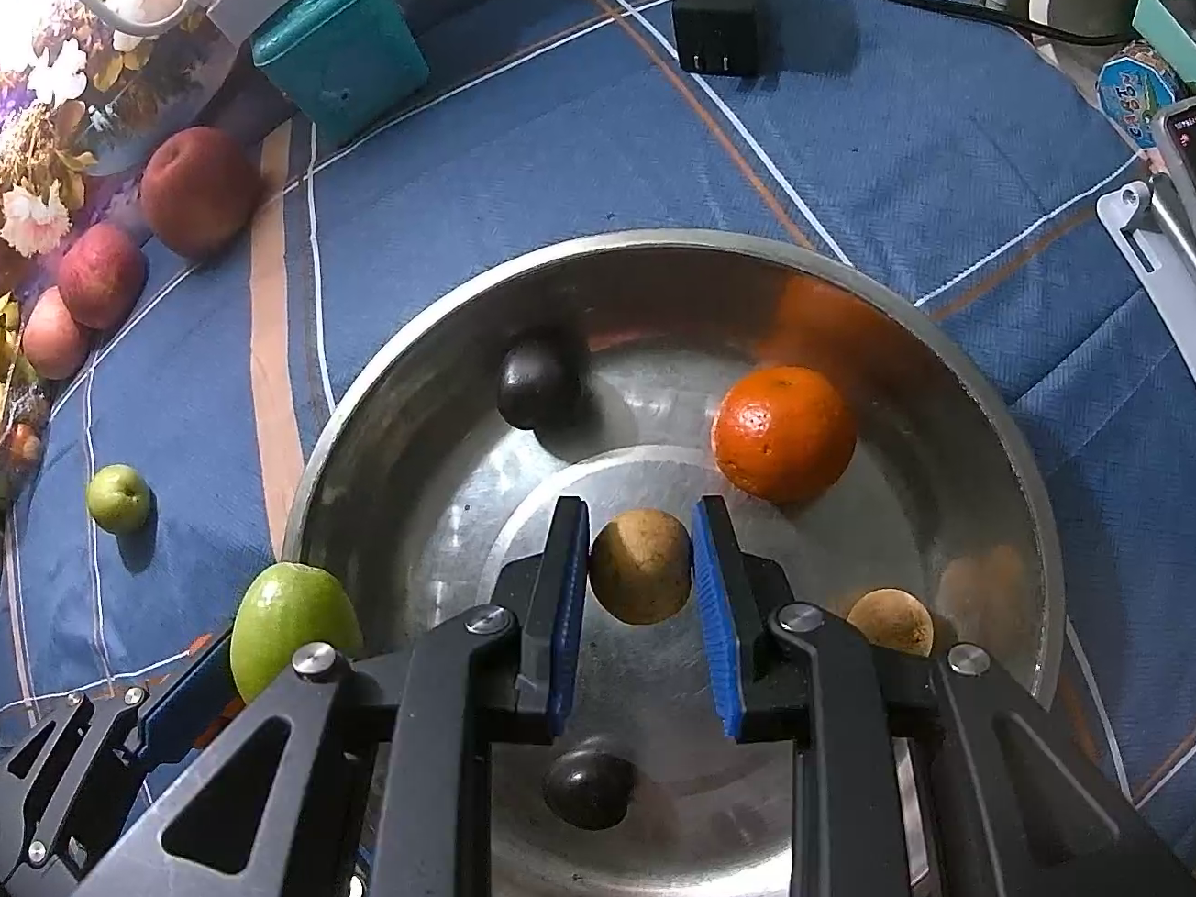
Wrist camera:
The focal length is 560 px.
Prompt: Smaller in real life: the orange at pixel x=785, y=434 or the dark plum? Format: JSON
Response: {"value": "dark plum"}

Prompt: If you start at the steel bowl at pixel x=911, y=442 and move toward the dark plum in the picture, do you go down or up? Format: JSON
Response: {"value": "down"}

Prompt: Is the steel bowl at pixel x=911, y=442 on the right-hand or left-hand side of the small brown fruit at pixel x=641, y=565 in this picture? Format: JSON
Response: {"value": "right"}

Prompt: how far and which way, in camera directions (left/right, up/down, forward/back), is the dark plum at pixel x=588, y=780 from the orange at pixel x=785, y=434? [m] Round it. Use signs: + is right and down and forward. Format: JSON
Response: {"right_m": -0.05, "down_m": 0.10, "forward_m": -0.01}

